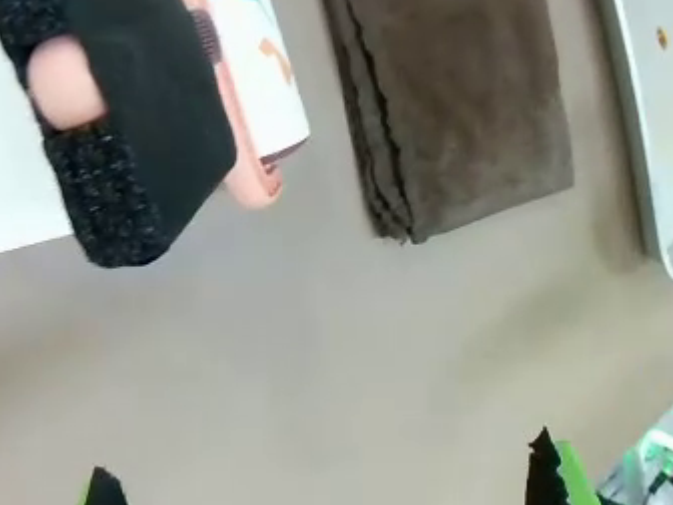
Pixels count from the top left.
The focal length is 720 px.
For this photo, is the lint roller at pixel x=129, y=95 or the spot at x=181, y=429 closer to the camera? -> the lint roller at pixel x=129, y=95
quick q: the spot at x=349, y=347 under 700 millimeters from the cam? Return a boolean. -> true
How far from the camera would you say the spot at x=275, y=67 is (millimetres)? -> roughly 276 millimeters
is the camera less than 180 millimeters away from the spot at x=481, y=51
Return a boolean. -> false
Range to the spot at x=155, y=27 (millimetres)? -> roughly 177 millimeters
